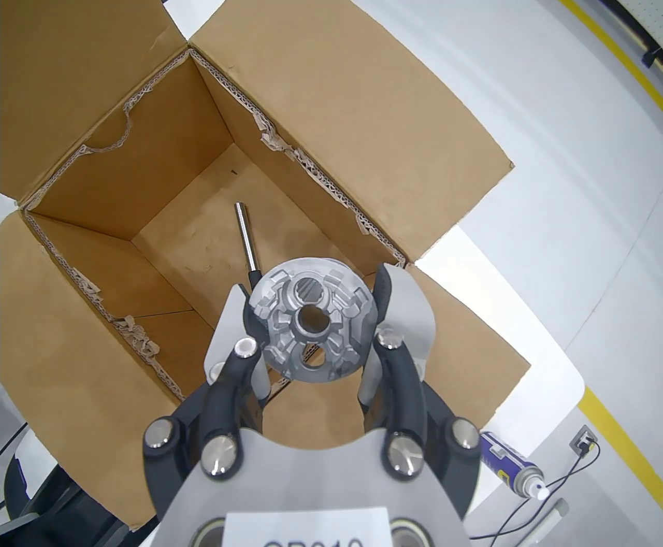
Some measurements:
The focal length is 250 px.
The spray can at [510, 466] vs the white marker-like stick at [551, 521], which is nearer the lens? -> The spray can
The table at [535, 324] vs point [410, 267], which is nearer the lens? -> Point [410, 267]
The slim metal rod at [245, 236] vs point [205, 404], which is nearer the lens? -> Point [205, 404]
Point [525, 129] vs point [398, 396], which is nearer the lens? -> Point [398, 396]
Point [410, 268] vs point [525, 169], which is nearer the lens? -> Point [410, 268]
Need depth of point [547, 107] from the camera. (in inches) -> Roughly 42.1 inches
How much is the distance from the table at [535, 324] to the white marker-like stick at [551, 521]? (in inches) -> Roughly 48.5 inches
